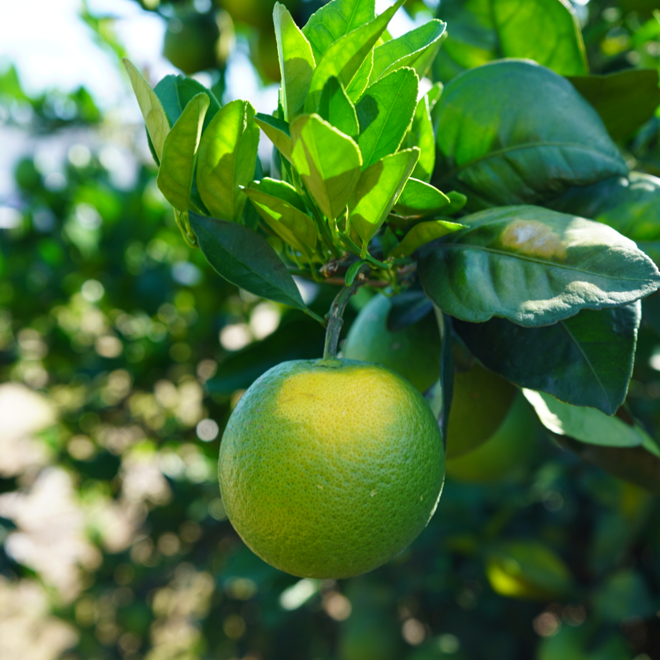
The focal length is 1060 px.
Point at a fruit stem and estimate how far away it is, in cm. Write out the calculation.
Position in the image: (338, 315)
Edges: (323, 357), (362, 264)
Apparent size = √((362 − 323)² + (357 − 264)²) = 101 px
True size ≈ 3.4 cm
Depth = focal length × true size ÷ apparent size = 1060 × 3.4 ÷ 101 = 35.7 cm
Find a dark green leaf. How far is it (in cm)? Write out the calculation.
Position in the image: (533, 266)
Edges: (419, 268), (655, 268)
Apparent size = 655 − 419 = 236 px
True size ≈ 7.4 cm
Depth = focal length × true size ÷ apparent size = 1060 × 7.4 ÷ 236 = 33.2 cm
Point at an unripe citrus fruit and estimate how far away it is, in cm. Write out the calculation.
Position in the image: (330, 466)
Edges: (227, 515), (434, 419)
Apparent size = √((434 − 227)² + (515 − 419)²) = 228 px
True size ≈ 7.1 cm
Depth = focal length × true size ÷ apparent size = 1060 × 7.1 ÷ 228 = 33.0 cm
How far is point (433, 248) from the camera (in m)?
0.374
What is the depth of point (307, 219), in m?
0.347
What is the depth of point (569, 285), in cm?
31.8
